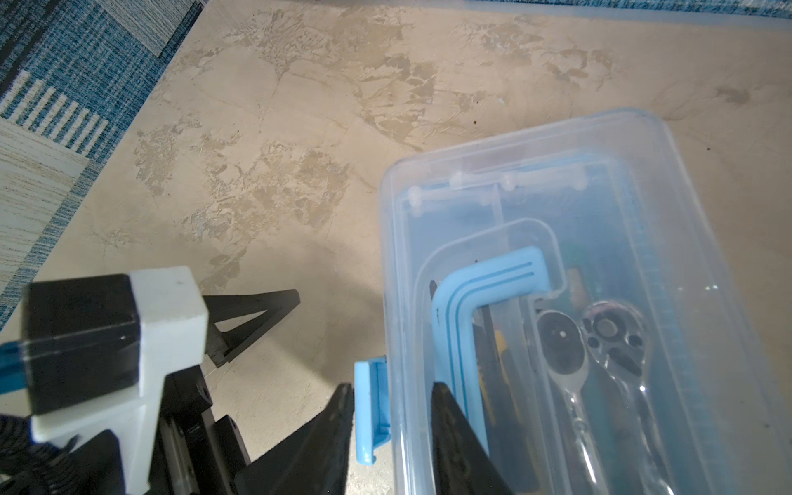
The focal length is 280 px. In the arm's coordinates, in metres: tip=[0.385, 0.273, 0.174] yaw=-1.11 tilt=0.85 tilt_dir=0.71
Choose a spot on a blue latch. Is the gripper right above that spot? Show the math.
Blue latch: at (371, 411)
Going straight down, the gripper lands at: (438, 371)
Gap right in the image ≈ -0.029 m
Gap up in the image ≈ -0.014 m
Image right, in the arm's axes = (cos(yaw), sin(yaw)) = (cos(-1.11), sin(-1.11)) = (0.445, -0.896)
Image up, in the arm's axes = (-sin(yaw), cos(yaw)) = (0.896, 0.445)
Move = gap right × image right + gap up × image up = -0.029 × (0.445, -0.896) + (-0.014) × (0.896, 0.445) = (-0.025, 0.020) m
New position = tip + move = (0.385, 0.273) + (-0.025, 0.020) = (0.360, 0.293) m
Length of the move = √((-0.025)² + 0.020²) = 0.032 m
Lined up (within 0.02 m)? 0.032 ≥ 0.02, so no
